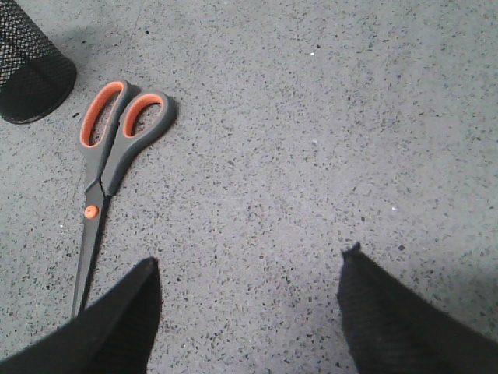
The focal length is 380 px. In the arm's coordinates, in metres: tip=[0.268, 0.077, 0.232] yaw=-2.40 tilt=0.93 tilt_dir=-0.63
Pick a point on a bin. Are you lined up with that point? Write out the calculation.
Bin: pixel (30, 65)
Where the gripper would land if lowered vertically: (310, 338)
Offset right in the image: about -0.202 m
Offset up in the image: about 0.219 m
Image right, in the arm's axes = (cos(yaw), sin(yaw)) = (cos(-2.40), sin(-2.40)) = (-0.737, -0.675)
Image up, in the arm's axes = (-sin(yaw), cos(yaw)) = (0.675, -0.737)
Move = offset right * image right + offset up * image up = -0.202 * (-0.737, -0.675) + 0.219 * (0.675, -0.737) = (0.297, -0.025) m
Target = tip + move = (0.268, 0.077) + (0.297, -0.025) = (0.565, 0.052) m
Length of the move = sqrt(0.297^2 + (-0.025)^2) = 0.298 m
Lined up (within 0.02 m)? 0.298 >= 0.02, so no
